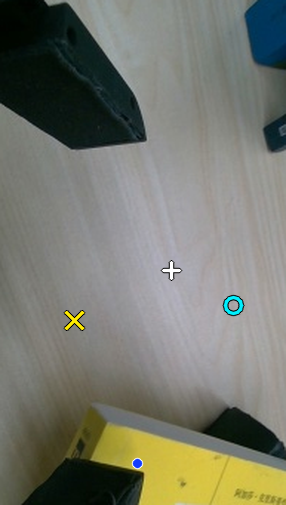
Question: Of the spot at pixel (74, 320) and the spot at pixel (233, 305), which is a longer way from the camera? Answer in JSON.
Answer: {"value": "spot at pixel (233, 305)"}

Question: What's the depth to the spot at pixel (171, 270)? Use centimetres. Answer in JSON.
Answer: {"value_cm": 16.9}

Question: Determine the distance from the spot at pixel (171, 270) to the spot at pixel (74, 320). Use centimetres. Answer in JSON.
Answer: {"value_cm": 5.6}

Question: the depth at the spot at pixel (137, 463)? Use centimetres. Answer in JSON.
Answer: {"value_cm": 9.8}

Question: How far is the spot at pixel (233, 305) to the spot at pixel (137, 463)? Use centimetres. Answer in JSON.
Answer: {"value_cm": 11.4}

